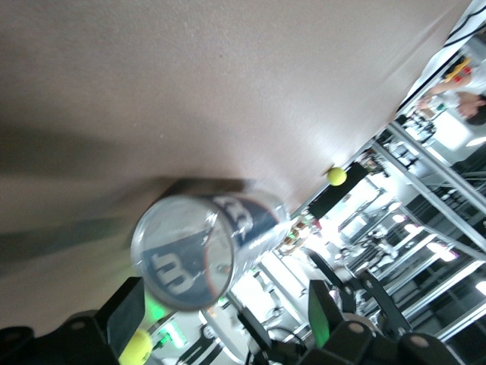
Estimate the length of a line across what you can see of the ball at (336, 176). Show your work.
Physical size ≈ 6.9 cm
Edges: (327, 176), (346, 176)
Size in the image = 346 - 327 = 19 px
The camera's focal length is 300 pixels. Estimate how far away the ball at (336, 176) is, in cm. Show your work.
Depth = focal length × physical size / size in the image = 300 × 6.9 / 19 = 108.9 cm
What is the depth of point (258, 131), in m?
0.238
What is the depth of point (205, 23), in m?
0.110
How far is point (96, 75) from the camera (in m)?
0.094
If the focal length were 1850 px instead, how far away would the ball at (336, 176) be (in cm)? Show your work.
Depth = focal length × physical size / size in the image = 1850 × 6.9 / 19 = 671.8 cm
